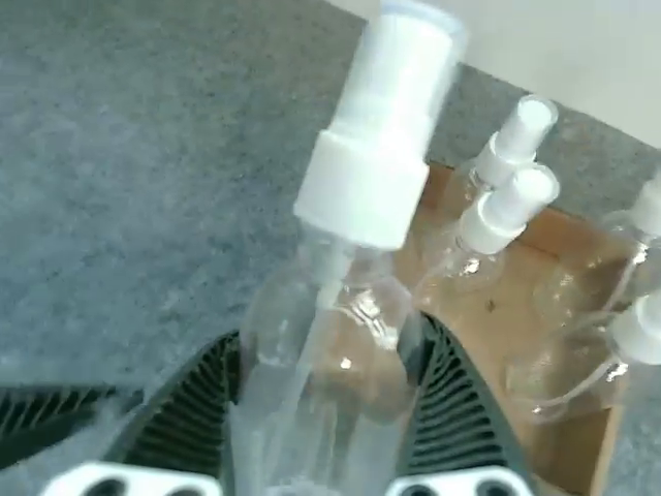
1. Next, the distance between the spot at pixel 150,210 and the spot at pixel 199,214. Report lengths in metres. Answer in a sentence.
They're about 0.035 m apart.
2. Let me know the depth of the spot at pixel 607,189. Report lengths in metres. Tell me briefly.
Around 0.342 m.
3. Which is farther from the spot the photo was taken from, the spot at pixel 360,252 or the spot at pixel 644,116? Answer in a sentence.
The spot at pixel 644,116 is farther.
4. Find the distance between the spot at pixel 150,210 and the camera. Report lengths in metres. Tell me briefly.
Depth: 0.330 m.
